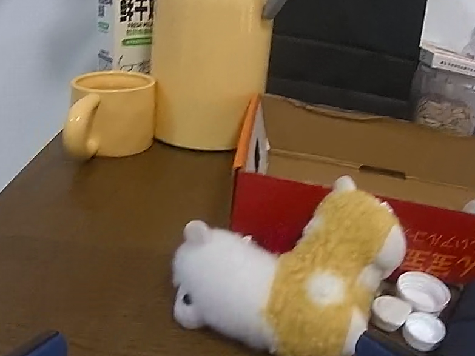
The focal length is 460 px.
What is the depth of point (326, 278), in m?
0.23
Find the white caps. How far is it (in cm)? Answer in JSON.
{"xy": [424, 334], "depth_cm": 26.8}
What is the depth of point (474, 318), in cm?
25.5
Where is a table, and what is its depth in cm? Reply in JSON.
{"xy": [94, 242], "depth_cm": 34.7}
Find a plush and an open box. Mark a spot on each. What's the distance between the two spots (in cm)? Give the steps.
Plush: pixel (294, 285), depth ≈ 23.2 cm
Open box: pixel (409, 212), depth ≈ 29.1 cm
Gap in the image plane ≈ 10.1 cm
Depth gap = 29.1 − 23.2 = 5.9 cm
Total distance = √(gap in the image plane² + depth gap²) = √(10.1² + 5.9²) = 11.7 cm
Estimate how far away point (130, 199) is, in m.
0.41
